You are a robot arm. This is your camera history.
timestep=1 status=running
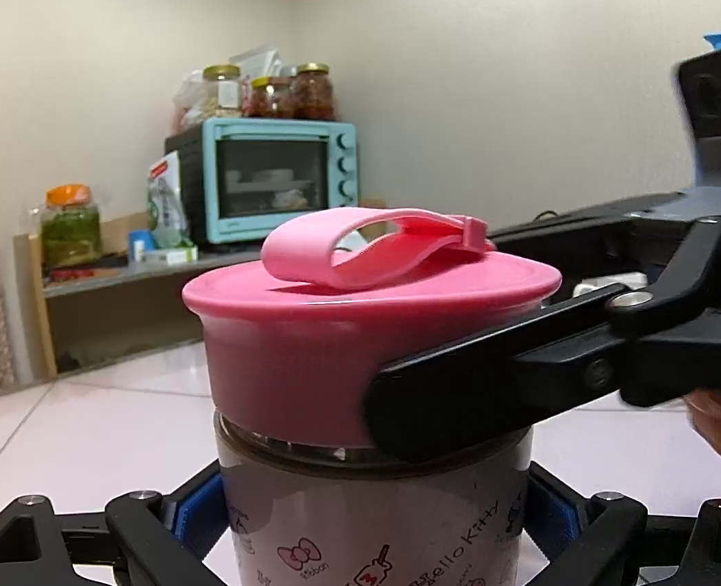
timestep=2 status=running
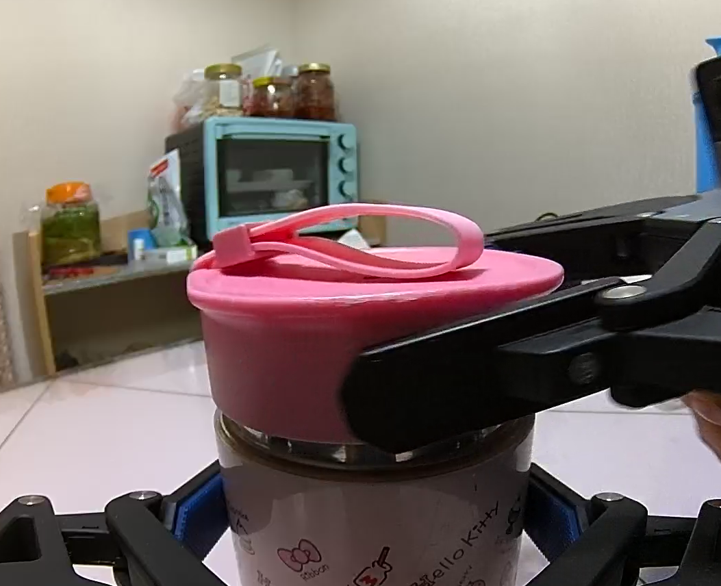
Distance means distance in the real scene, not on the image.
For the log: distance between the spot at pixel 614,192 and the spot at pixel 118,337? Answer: 1.153 m
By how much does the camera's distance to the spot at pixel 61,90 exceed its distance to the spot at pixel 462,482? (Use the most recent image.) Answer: 0.944 m
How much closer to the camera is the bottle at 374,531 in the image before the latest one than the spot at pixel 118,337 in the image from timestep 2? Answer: 1.072 m
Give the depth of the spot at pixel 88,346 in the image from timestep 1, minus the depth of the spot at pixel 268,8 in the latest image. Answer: -0.294 m
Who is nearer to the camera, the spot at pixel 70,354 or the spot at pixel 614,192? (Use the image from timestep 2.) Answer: The spot at pixel 614,192
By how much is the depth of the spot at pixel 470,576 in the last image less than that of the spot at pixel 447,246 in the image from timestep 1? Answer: 0.025 m
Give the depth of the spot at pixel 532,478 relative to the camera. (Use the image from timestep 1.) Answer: 0.107 m
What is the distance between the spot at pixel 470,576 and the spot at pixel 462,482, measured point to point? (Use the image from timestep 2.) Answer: 0.026 m
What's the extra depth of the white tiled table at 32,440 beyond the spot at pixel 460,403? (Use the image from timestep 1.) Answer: 0.244 m
